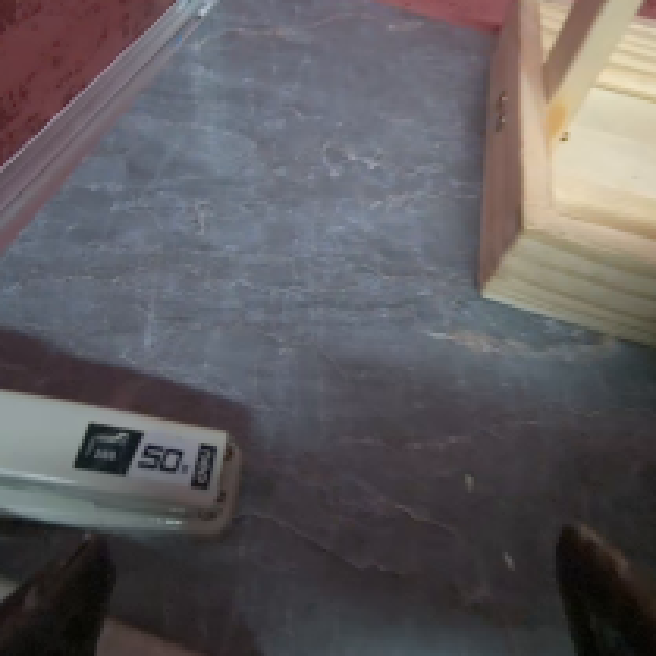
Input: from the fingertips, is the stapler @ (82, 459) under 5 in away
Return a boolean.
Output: true
